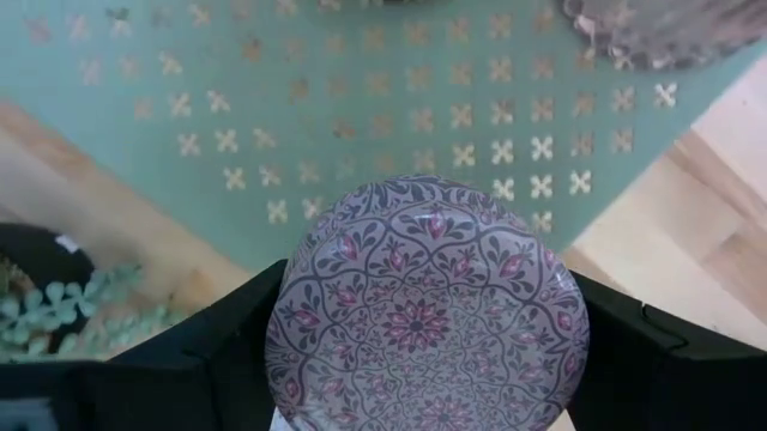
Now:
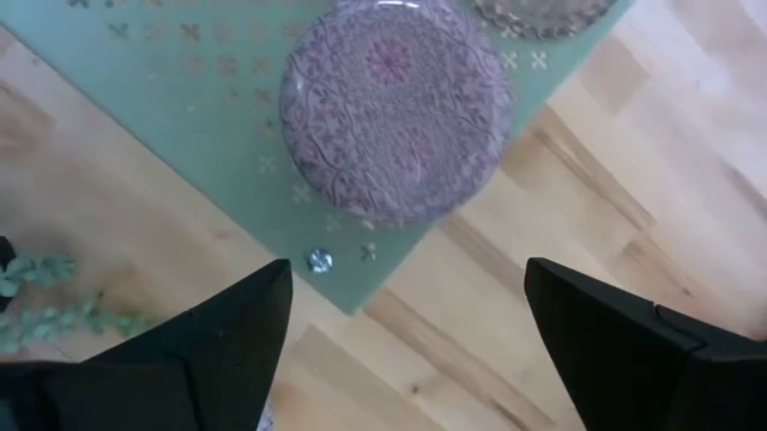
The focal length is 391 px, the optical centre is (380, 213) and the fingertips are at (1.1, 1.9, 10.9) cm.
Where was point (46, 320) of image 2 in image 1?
[126, 327]
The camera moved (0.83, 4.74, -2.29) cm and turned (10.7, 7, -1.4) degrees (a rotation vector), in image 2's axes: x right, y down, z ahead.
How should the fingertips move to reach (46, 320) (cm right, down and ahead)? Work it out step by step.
In image 1: (126, 327)
Lens distortion: small
Without the rotation = (126, 327) rotated by (-10.7, -7, 1.4) degrees = (22, 420)
Disparity in y = 420 - 320 = 100 px
Pixels from centre = 420 - 213 = 207 px
Depth = (focal length * move down - pixels from centre * move ahead) / disparity = (391 * 4.74 - 207 * (-2.29)) / 100 = (1853.34 - (-474.03)) / 100 = 2327.37 / 100 = 23.3 cm
Right of the camera ≈ -20.3 cm
Down from the camera ≈ 6.4 cm
From the fingertips = (right, down, depth) - fingertips = (-20.3, 6.4, 23.3) - (1.1, 1.9, 10.9) = (-21.4, 4.5, 12.4) cm
If I closed now, would that point be between the fingertips? no
